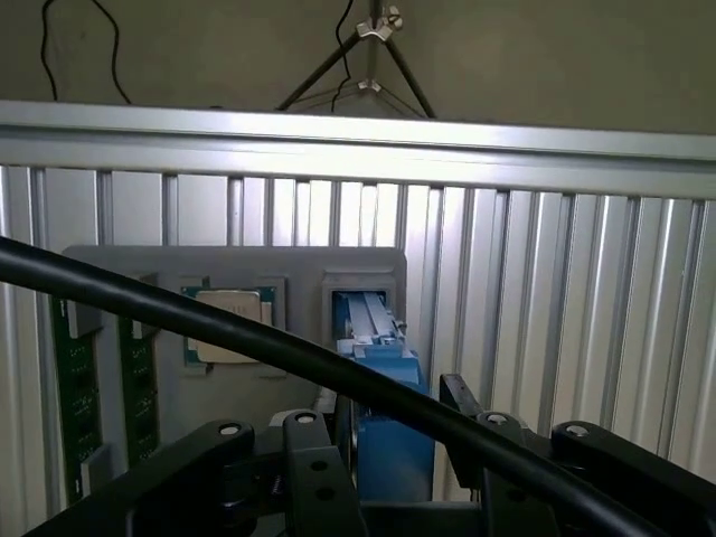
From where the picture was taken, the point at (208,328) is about 3 inches away.
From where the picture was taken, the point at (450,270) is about 11 inches away.
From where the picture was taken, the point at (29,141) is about 10 inches away.
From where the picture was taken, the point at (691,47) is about 44 inches away.
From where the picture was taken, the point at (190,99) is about 42 inches away.
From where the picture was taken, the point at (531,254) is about 11 inches away.
